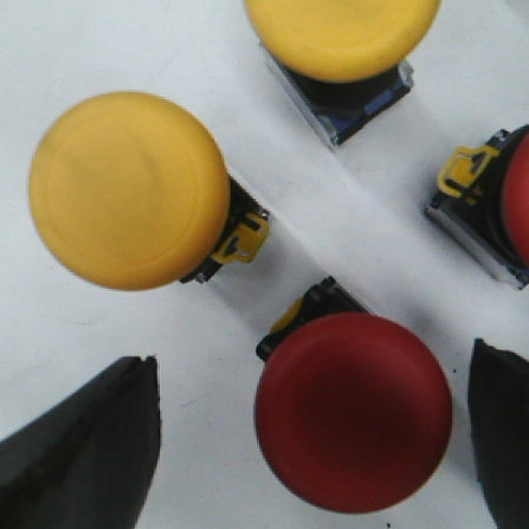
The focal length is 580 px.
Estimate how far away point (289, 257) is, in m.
0.185
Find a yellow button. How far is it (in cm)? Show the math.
Location: (130, 191)
Edge pixels: (59, 260), (215, 143)
Size in the image = √((215 − 59)² + (260 − 143)²) = 195 px
True size ≈ 3.7 cm
Depth = focal length × true size / size in the image = 580 × 3.7 / 195 = 11.0 cm
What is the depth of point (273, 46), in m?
0.113
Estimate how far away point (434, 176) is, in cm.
18.4
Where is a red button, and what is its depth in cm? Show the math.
Location: (355, 412)
Edge pixels: (291, 491), (401, 325)
Size in the image = √((401 − 291)² + (491 − 325)²) = 199 px
True size ≈ 3.8 cm
Depth = focal length × true size / size in the image = 580 × 3.8 / 199 = 11.1 cm
